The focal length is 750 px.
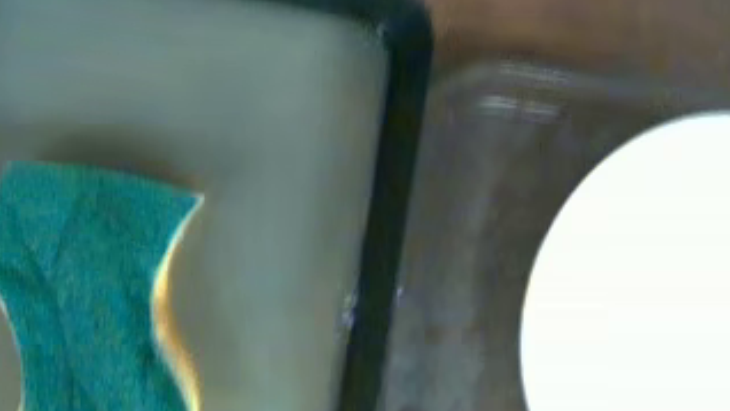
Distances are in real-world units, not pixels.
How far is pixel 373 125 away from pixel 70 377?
152mm

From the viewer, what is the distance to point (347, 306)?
0.300 m

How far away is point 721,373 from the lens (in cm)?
32.8

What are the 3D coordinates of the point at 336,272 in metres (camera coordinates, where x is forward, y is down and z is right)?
(0.300, 0.027, -0.012)

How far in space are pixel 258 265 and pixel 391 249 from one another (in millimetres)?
53

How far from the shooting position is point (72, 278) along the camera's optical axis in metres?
0.251

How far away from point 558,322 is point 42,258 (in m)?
0.205

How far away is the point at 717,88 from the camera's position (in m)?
0.347

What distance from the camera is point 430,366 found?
307 mm

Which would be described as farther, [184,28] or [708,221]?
[708,221]

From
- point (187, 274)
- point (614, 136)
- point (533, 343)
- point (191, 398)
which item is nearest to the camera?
point (191, 398)

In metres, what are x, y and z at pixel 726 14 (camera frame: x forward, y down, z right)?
(0.351, -0.086, 0.163)

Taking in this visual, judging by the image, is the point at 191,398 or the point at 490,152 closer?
the point at 191,398

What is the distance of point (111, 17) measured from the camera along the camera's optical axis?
0.945 ft

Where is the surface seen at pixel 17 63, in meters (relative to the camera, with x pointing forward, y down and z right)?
(0.280, -0.055, -0.133)

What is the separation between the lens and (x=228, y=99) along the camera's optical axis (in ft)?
0.970

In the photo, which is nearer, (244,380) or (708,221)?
(244,380)

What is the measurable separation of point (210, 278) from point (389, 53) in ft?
0.383

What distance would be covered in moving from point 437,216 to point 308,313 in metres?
0.067

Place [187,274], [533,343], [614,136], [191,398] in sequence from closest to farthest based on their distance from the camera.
[191,398]
[187,274]
[533,343]
[614,136]

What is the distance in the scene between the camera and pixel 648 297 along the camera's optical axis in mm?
324

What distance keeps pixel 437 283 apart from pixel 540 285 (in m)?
0.043

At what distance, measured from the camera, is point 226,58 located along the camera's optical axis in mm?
296
